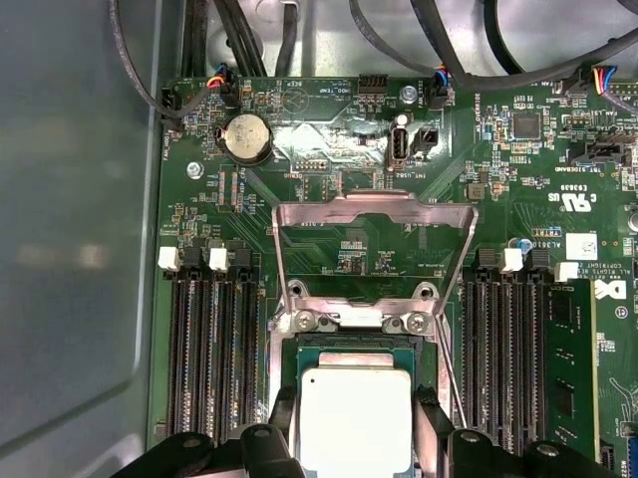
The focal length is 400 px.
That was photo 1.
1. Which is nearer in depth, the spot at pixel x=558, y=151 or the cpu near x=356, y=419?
cpu near x=356, y=419
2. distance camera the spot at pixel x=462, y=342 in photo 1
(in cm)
16.5
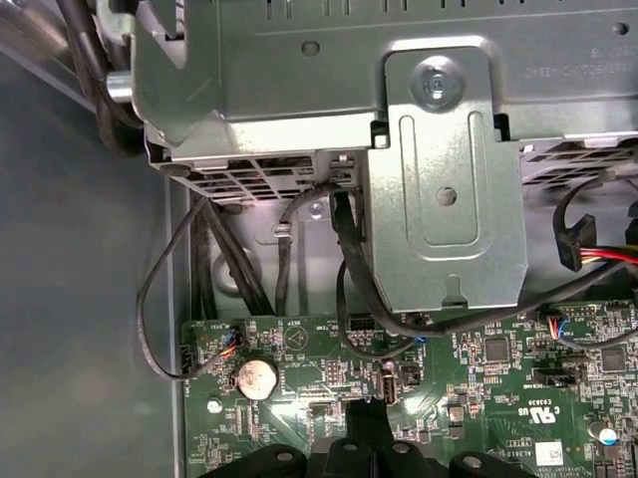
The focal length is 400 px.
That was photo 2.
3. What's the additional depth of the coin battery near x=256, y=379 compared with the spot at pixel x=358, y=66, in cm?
6.9
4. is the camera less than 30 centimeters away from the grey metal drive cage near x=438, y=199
yes
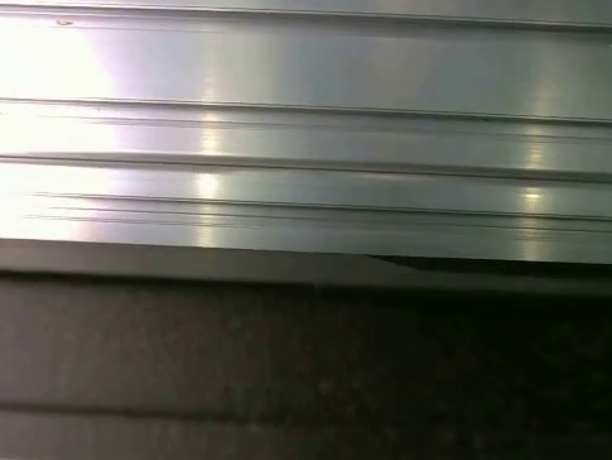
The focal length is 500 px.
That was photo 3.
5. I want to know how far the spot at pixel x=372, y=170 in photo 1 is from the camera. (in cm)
17.4
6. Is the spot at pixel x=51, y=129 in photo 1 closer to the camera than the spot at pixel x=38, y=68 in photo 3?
yes
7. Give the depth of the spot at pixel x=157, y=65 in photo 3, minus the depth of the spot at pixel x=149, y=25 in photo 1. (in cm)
4.8
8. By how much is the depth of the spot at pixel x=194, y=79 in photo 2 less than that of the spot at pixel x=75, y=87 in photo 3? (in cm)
11.9
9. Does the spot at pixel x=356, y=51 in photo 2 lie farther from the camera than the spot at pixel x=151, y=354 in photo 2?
no
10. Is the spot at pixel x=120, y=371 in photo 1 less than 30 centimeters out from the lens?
yes
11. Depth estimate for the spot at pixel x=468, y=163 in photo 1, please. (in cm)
17.2
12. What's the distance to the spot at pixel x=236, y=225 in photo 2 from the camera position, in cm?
22.6
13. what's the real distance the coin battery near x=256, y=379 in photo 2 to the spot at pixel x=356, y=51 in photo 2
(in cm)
15.3
